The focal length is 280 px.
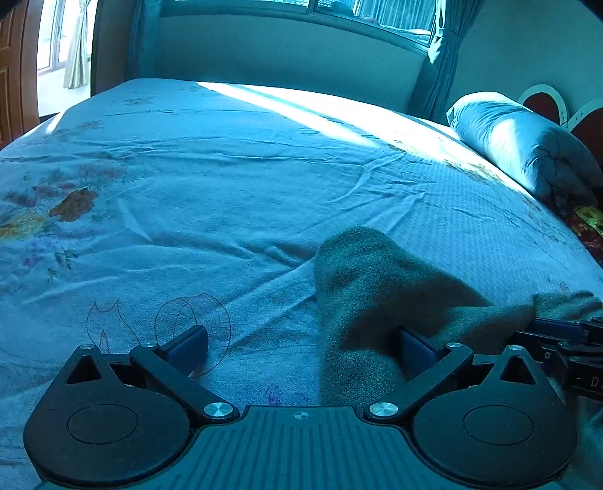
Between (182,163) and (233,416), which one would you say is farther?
(182,163)

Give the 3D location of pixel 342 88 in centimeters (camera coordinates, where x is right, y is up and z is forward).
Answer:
(23.3, 98.2, 138.0)

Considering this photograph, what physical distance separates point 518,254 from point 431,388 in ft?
1.219

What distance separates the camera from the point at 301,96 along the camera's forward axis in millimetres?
834

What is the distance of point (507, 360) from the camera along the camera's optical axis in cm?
7.3

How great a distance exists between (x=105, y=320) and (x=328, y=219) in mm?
215

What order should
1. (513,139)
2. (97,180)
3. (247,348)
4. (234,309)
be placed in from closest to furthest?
1. (247,348)
2. (234,309)
3. (97,180)
4. (513,139)

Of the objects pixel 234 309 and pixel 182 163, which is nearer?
pixel 234 309

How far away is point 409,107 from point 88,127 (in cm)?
172.5

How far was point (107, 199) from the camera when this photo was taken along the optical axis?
249mm

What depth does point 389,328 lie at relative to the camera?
5.58 inches

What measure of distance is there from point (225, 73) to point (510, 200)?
56.02 inches

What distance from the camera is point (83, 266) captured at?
6.80 inches

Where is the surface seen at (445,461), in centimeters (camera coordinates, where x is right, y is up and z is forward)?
(2.9, -4.0, 4.1)

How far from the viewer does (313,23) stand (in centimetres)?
112.9

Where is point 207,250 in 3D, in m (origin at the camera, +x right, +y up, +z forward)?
(-0.074, 0.009, 0.217)

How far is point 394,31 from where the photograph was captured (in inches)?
48.69

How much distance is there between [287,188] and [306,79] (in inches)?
53.54

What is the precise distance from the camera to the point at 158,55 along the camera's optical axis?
1064 millimetres

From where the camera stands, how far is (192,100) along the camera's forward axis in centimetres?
62.0

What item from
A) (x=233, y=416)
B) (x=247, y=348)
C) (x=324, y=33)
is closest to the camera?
(x=233, y=416)

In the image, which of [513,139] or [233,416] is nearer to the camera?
[233,416]

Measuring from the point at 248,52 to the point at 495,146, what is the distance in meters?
1.255
